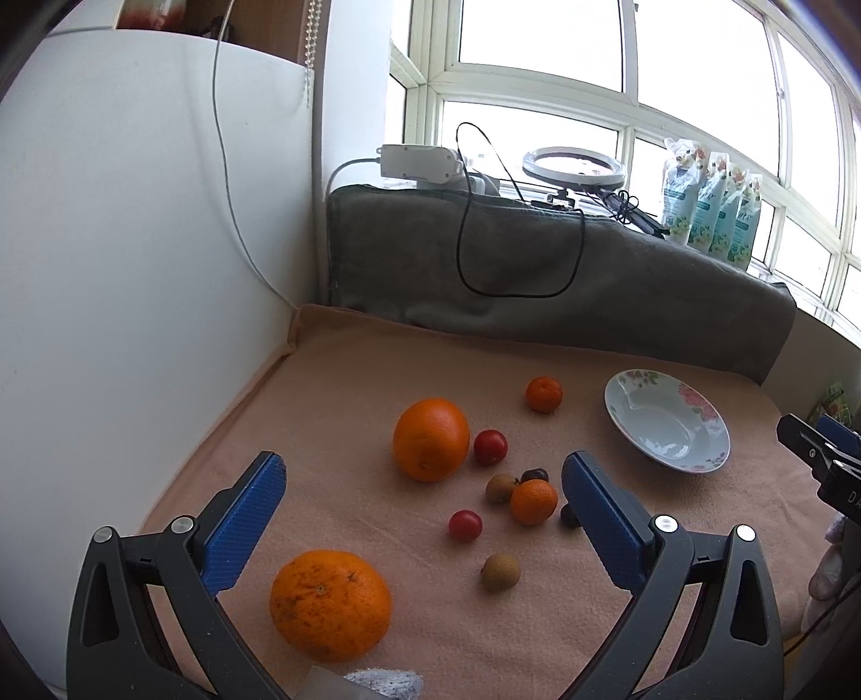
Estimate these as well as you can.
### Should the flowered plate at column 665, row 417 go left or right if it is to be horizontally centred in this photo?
left

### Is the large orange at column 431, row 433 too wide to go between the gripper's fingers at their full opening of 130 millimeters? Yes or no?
no

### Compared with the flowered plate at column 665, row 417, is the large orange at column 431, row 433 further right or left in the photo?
left

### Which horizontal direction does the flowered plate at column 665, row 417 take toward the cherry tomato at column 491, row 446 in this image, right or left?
left

